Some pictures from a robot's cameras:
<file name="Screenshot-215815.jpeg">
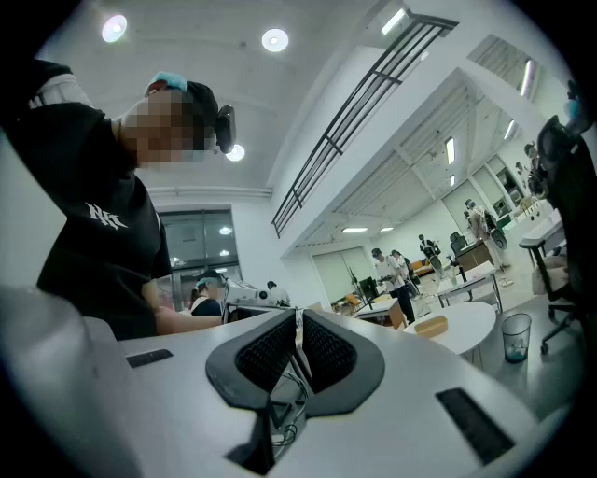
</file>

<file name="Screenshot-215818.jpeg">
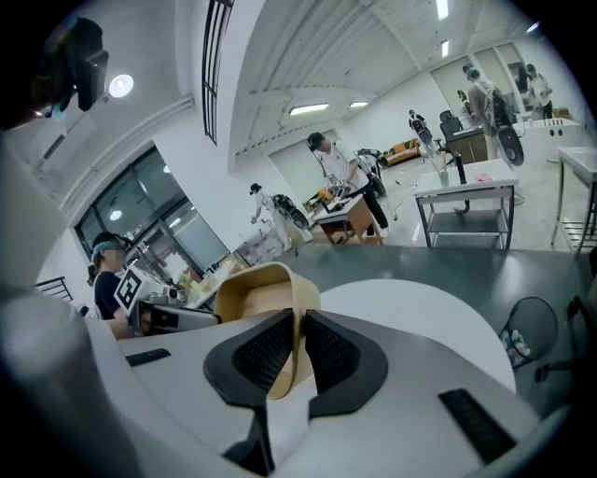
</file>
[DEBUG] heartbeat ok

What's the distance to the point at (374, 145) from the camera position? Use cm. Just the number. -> 460
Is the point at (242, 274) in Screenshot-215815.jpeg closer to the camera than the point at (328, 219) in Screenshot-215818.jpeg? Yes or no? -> No.
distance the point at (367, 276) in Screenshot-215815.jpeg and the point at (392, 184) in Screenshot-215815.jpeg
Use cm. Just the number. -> 433
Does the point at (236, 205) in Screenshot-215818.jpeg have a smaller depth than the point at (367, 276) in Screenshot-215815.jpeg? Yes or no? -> Yes.
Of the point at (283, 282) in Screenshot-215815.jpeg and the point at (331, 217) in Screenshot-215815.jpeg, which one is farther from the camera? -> point at (283, 282) in Screenshot-215815.jpeg
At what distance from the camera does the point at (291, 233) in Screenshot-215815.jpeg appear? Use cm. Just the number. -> 351
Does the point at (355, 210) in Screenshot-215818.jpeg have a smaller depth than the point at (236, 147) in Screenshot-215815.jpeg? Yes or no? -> Yes.
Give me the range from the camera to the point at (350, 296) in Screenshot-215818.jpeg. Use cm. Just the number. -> 30
